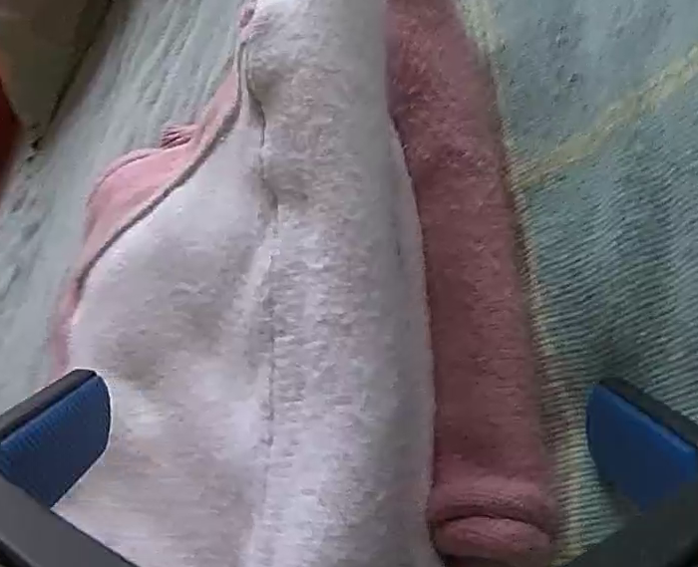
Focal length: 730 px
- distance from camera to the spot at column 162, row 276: 234 mm
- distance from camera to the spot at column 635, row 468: 112 mm
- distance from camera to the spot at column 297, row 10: 163 mm
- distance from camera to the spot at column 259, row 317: 170 mm
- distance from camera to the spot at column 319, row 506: 126 mm
